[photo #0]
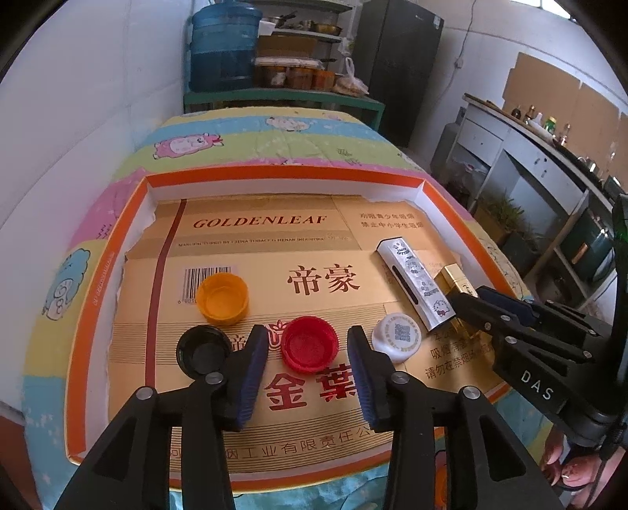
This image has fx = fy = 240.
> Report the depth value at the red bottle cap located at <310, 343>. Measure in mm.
Approximately 128 mm
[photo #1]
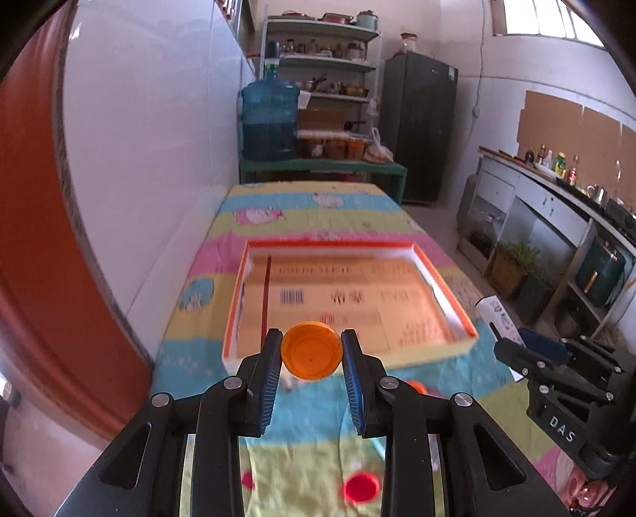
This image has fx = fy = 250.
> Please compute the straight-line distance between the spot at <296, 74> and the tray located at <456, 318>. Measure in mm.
Approximately 2417 mm
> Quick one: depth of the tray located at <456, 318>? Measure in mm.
Approximately 298 mm
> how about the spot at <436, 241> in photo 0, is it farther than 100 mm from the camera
Yes
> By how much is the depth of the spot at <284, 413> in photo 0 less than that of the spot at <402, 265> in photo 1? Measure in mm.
310 mm
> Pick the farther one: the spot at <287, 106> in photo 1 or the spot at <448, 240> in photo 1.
The spot at <448, 240> in photo 1
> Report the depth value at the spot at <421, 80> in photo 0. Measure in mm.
Approximately 1454 mm
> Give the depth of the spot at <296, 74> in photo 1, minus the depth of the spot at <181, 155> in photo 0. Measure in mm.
1458 mm
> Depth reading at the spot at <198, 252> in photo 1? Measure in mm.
Approximately 424 mm
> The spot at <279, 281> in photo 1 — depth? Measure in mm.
Approximately 356 mm
